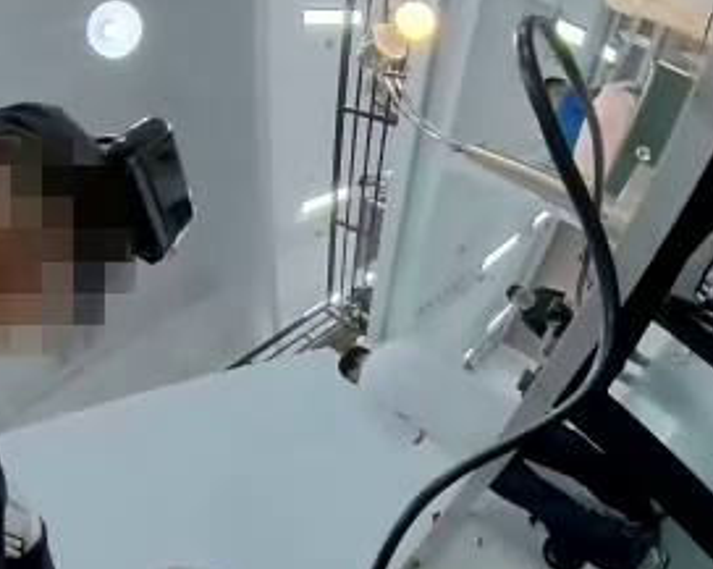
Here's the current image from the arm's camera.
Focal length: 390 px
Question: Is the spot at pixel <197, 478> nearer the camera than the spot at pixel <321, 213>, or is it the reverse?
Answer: the spot at pixel <197, 478>

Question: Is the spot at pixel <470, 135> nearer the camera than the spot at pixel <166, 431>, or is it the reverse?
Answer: the spot at pixel <166, 431>

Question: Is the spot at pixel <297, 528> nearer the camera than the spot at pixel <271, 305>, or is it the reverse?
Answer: the spot at pixel <297, 528>

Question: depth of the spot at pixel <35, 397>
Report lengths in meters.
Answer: around 4.70 meters

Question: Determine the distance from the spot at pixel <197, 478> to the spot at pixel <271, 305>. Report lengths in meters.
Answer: around 4.93 meters

